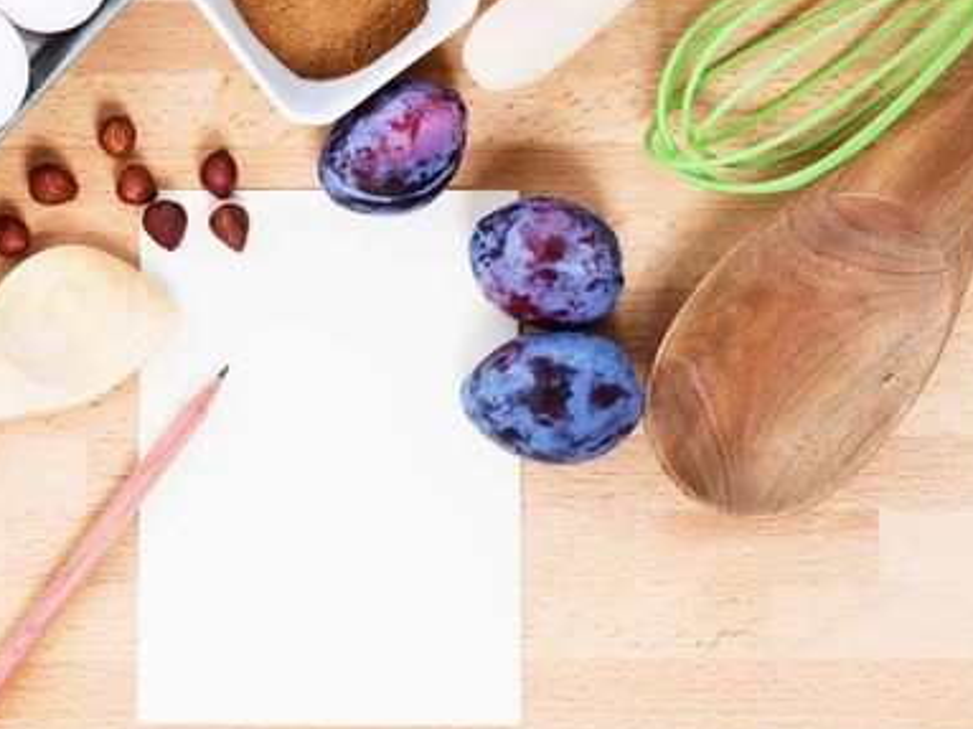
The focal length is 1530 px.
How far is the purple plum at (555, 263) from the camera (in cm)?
63.5
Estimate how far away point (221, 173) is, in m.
0.659
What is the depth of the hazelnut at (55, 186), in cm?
65.5
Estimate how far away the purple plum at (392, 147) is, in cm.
62.0
